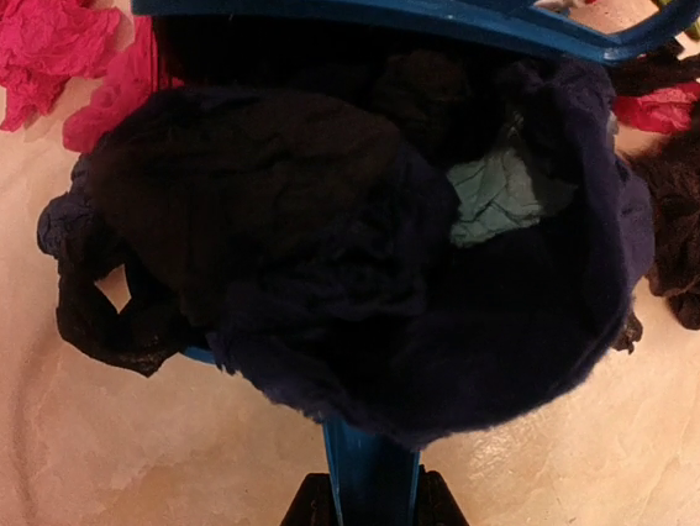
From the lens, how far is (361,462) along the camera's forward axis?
0.261ft

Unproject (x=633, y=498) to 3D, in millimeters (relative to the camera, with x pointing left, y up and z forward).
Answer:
(-89, -74, 103)

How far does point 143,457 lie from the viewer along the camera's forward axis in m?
0.109

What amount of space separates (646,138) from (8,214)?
8.57 inches

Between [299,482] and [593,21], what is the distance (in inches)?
7.01

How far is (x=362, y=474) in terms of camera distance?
79 mm

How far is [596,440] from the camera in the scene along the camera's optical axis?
10.6 cm

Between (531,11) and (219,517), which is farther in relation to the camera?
(219,517)

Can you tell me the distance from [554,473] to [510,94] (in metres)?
0.101

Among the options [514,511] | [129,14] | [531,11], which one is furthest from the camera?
[129,14]

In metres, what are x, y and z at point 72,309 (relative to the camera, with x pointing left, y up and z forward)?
(0.051, -0.008, 0.068)

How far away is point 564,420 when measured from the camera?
0.353ft

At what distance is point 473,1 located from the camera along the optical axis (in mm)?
65

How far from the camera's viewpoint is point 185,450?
10.9 cm

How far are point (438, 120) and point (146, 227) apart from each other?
5.3cm

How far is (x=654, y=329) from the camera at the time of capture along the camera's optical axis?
0.110 metres

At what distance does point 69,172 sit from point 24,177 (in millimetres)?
22

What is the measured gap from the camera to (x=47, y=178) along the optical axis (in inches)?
4.75

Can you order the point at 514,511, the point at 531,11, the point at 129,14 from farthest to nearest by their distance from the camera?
the point at 129,14 > the point at 514,511 > the point at 531,11

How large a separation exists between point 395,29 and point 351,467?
0.270ft

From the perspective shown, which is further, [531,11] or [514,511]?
[514,511]

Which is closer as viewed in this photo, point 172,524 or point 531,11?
point 531,11

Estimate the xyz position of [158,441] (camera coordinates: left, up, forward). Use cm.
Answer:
(5.5, -5.1, 11.0)
